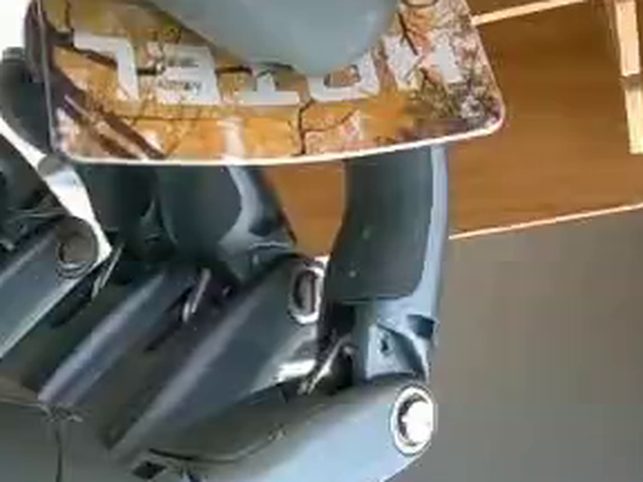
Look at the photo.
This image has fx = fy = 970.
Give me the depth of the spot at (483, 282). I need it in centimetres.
35.2 centimetres.
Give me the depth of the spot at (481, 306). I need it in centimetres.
35.0 centimetres.
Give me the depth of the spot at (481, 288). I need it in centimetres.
35.2 centimetres.
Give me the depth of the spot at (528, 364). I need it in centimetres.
33.7 centimetres.
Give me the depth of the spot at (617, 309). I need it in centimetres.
32.7 centimetres.
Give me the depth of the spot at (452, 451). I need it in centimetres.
34.2 centimetres.
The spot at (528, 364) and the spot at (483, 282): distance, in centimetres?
3.5 centimetres.
